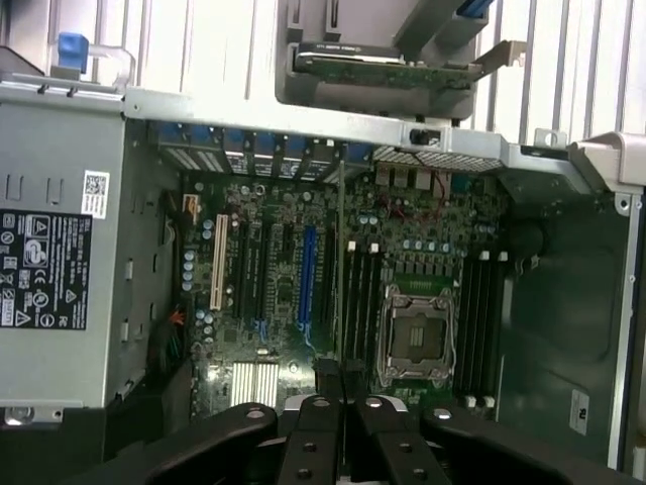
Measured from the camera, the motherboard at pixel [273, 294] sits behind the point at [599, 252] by 3.4in.
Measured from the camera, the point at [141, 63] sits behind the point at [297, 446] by 11.4in.
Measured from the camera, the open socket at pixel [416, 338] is 15.6in away.
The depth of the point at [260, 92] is 15.3in.
